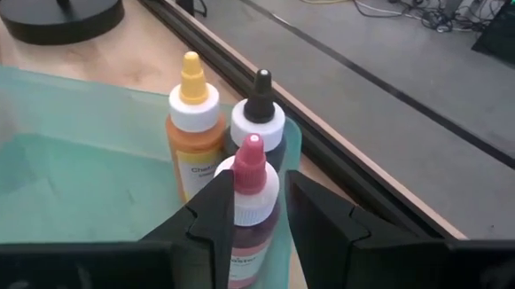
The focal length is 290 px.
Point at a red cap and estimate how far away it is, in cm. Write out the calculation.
Position in the image: (250, 174)
Endpoints: (232, 165), (265, 163)
Span in pixels = √((265 − 232)² + (165 − 163)²) = 33 px
Real span ≈ 1.2 cm
Distance = focal length × real span / span in pixels = 290 × 1.2 / 33 = 10.5 cm
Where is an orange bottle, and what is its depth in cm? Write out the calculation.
Position in the image: (194, 120)
Endpoints: (166, 131), (224, 119)
Span in pixels = √((224 − 166)² + (131 − 119)²) = 59 px
Real span ≈ 3.3 cm
Distance = focal length × real span / span in pixels = 290 × 3.3 / 59 = 16.2 cm
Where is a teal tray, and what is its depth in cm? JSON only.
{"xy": [60, 174], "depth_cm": 22.9}
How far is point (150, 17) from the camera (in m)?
0.413
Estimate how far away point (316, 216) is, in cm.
7.5
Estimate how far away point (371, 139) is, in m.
1.368
